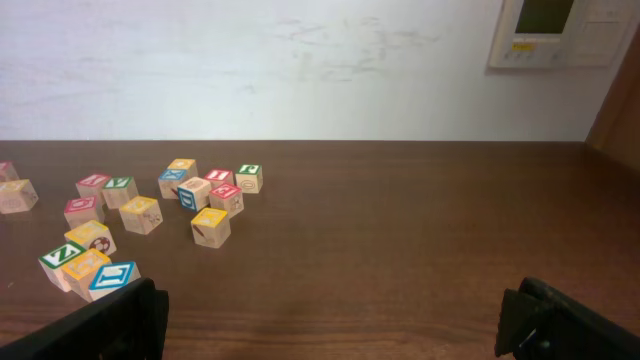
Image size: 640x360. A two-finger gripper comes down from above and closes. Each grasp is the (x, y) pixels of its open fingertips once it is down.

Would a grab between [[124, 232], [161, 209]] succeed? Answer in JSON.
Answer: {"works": true}

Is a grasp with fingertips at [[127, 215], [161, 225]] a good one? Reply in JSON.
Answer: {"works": true}

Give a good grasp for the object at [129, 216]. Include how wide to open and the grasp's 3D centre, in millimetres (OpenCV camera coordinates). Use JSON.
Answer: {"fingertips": [[126, 239], [172, 208]], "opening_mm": 67, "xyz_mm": [-197, 52, 384]}

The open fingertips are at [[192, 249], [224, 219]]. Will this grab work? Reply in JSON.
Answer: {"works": true}

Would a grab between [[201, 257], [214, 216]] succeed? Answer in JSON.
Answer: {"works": true}

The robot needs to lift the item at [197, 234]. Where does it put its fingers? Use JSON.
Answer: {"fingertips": [[184, 245], [241, 227]]}

